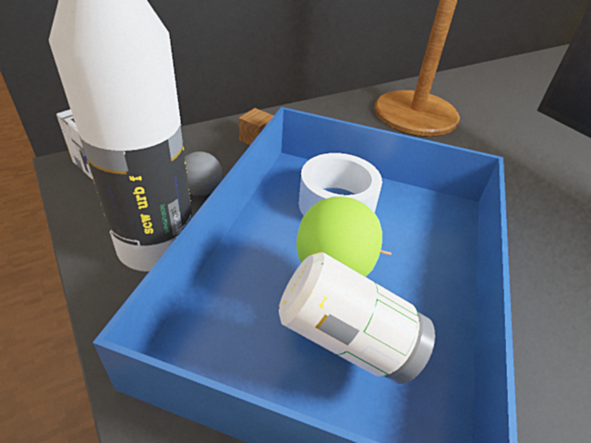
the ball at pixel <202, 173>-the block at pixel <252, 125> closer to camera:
ball
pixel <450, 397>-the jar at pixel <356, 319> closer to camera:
jar at pixel <356, 319>
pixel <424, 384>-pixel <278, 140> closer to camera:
pixel <424, 384>
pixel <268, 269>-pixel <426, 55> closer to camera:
pixel <268, 269>
